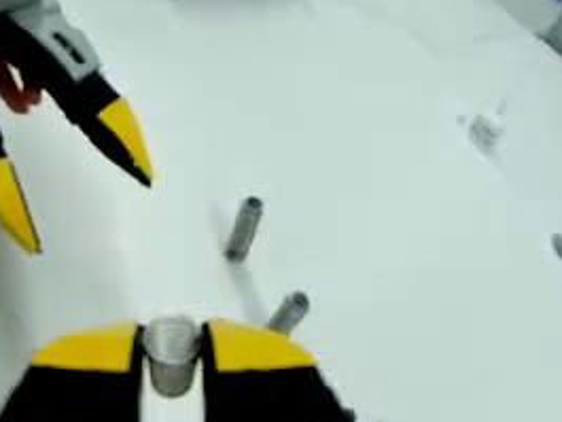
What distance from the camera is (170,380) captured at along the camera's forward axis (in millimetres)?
131

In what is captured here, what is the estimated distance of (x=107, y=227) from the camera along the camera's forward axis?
30.6 cm

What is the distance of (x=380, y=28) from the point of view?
0.66 m

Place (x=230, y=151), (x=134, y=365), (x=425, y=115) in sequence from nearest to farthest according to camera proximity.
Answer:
(x=134, y=365), (x=230, y=151), (x=425, y=115)

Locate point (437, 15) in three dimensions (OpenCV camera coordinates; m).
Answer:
(0.328, -0.358, 0.786)

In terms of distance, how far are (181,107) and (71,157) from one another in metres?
0.12

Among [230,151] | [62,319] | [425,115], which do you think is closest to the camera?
[62,319]

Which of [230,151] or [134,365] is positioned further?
[230,151]

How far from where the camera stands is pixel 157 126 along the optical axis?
1.270ft

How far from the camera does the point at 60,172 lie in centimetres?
32.2

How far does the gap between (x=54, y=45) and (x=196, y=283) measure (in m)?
0.18

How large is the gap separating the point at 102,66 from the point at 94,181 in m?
0.17

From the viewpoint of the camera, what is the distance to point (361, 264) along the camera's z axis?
35.1 centimetres

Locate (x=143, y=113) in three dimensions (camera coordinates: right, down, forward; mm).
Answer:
(-128, -90, 393)

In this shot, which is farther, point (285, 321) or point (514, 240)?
point (514, 240)

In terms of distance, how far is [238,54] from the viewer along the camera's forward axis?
50.4cm

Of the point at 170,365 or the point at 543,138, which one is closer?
the point at 170,365

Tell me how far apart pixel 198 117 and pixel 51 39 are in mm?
209

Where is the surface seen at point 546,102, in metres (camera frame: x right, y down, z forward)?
(0.469, -0.151, 0.662)

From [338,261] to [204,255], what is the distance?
0.10m

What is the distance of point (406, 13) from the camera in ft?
2.42

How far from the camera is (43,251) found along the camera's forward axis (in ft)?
0.91

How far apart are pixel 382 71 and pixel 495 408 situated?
0.43 m
